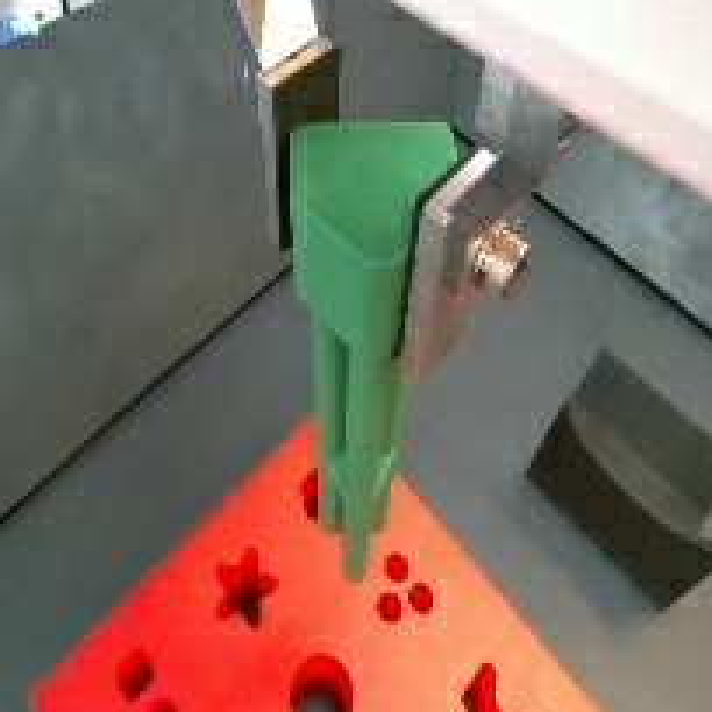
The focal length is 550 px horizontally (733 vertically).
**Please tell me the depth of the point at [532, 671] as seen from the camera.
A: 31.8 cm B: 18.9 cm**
A

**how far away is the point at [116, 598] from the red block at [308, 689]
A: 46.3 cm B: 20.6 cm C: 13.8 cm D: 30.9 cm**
C

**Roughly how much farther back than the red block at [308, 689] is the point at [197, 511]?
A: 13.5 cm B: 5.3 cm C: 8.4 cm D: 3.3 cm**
B

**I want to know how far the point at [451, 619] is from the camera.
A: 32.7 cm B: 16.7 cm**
A

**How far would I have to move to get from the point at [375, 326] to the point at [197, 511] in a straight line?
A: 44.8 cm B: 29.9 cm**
B

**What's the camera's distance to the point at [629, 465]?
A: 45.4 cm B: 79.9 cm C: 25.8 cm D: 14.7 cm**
A

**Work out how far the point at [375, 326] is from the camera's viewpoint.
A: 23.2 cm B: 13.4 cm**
B

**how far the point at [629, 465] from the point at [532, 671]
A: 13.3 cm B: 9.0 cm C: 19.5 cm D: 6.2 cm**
C

